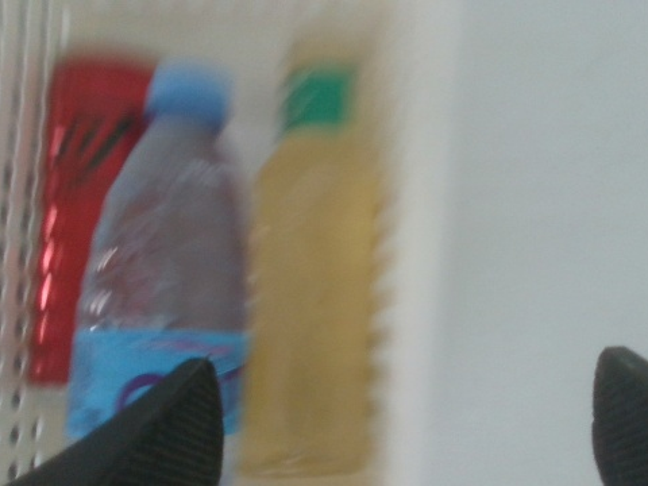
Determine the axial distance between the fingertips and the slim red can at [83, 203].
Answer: approx. 17.5cm
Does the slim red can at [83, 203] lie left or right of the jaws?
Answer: left
